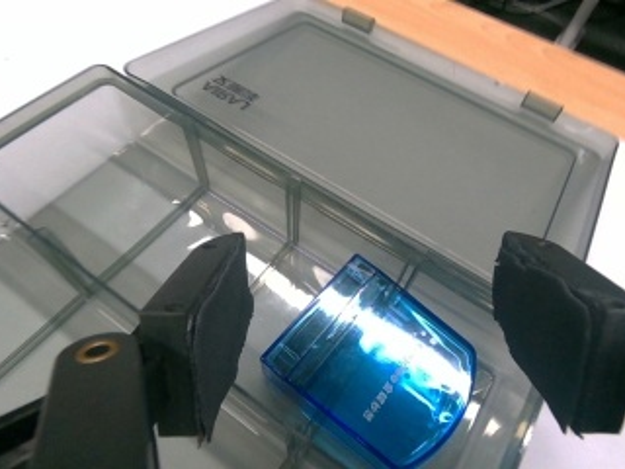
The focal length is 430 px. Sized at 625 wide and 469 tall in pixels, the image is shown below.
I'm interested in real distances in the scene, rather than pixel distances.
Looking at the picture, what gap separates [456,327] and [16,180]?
0.646ft

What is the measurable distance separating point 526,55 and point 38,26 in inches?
12.23

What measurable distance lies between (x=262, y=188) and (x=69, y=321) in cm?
8.8

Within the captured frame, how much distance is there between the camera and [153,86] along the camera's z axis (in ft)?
0.555

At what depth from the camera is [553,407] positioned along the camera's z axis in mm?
76

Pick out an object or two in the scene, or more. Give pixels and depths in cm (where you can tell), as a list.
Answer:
- box (49, 196): 18.9 cm
- small clear blue case (383, 376)
- lid (383, 126): 21.7 cm

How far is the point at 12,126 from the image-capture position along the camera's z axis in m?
0.158

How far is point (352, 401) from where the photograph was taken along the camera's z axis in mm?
126

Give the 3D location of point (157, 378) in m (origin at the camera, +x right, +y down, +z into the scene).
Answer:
(-0.024, 0.022, 0.067)

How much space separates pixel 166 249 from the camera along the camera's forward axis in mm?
176

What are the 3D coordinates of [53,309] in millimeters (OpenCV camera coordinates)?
(-95, 28, 161)

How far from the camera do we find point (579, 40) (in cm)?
139.6

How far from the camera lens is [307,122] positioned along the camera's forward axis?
0.214 m

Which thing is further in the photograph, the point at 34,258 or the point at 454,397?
the point at 34,258

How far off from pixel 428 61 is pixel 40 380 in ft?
0.796

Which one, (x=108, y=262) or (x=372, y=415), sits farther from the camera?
(x=108, y=262)

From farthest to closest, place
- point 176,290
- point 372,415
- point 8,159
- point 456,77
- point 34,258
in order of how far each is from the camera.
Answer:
point 456,77
point 8,159
point 34,258
point 372,415
point 176,290

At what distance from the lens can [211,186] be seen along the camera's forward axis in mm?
190
